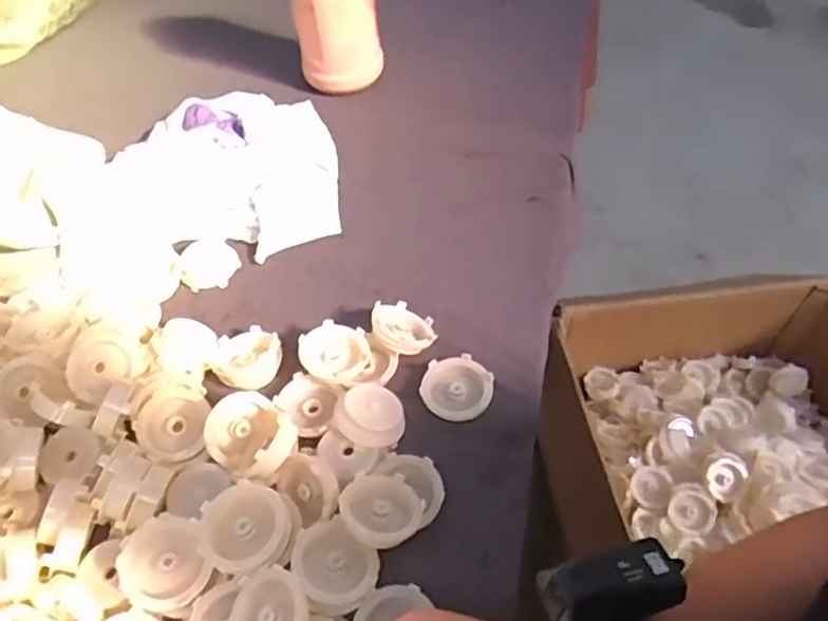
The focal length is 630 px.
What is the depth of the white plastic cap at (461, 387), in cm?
49.3
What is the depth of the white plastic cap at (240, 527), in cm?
40.4
